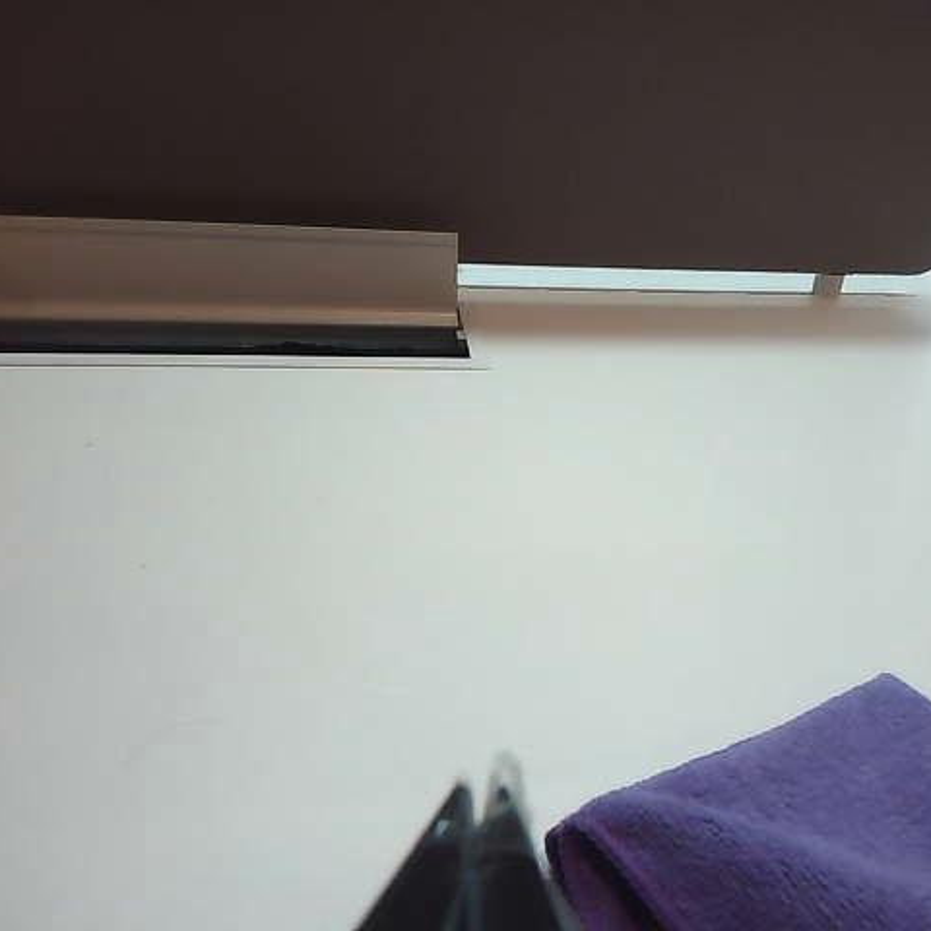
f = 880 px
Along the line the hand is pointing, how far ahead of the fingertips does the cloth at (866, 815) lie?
roughly 4.4 inches
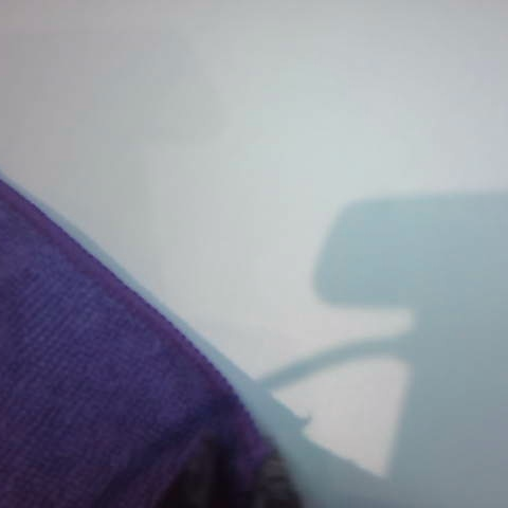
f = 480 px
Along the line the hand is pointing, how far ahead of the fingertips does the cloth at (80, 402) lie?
roughly 0.5 inches
